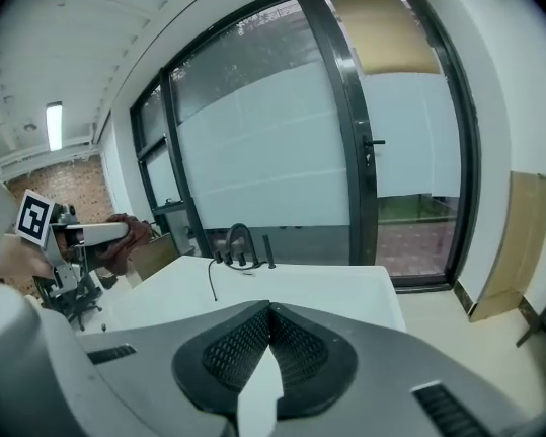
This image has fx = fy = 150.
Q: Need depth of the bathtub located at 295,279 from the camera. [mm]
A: Estimated at 747 mm.
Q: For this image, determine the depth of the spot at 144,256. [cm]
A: Close to 110.2 cm.
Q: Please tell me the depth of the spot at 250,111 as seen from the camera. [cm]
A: I'd estimate 106.2 cm.
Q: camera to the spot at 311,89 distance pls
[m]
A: Roughly 0.860 m.
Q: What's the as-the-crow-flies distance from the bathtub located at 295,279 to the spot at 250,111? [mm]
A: The distance is about 1228 mm.
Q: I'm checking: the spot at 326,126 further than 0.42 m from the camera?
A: yes
